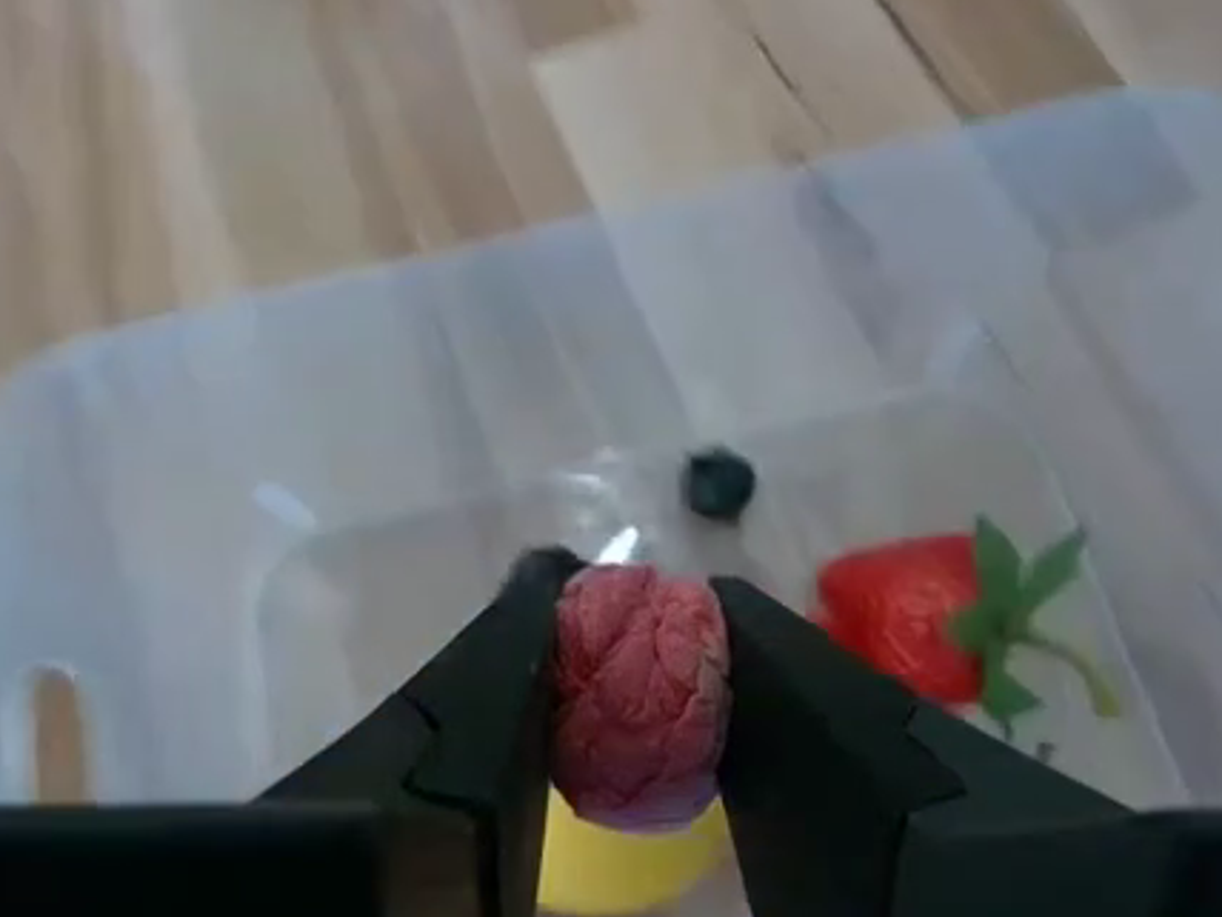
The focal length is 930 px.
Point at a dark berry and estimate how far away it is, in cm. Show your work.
Location: (715, 481)
Edges: (683, 485), (755, 485)
Size in pixels = 755 - 683 = 72 px
Actual size: about 1.4 cm
Depth = focal length * actual size / size in pixels = 930 * 1.4 / 72 = 18.1 cm
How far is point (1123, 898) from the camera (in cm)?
4.0
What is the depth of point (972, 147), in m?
0.211
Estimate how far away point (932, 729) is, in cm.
6.9
